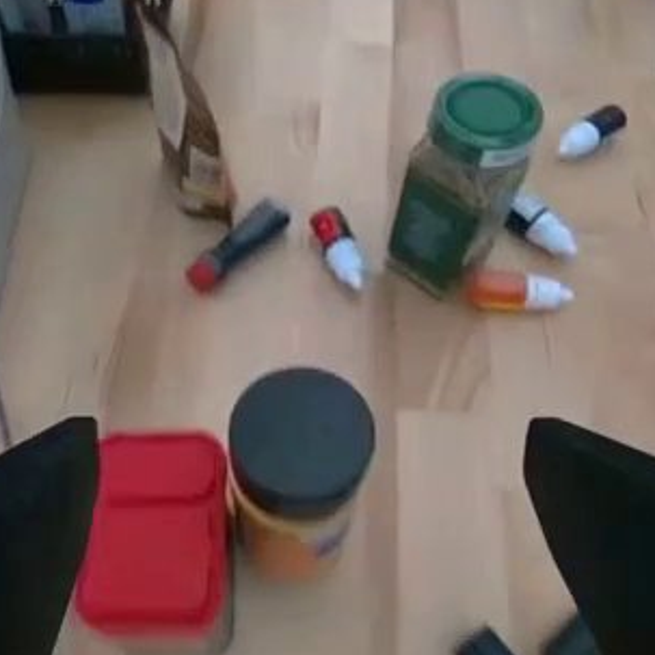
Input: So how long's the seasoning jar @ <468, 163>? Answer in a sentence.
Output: It's about 108 millimeters long.
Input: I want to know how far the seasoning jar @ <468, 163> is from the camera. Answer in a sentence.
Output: The seasoning jar @ <468, 163> sits about 290 millimeters away.
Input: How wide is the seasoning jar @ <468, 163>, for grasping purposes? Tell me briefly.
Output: About 50 millimeters.
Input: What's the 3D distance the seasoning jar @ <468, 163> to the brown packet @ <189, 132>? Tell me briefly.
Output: Somewhere around 135 millimeters.
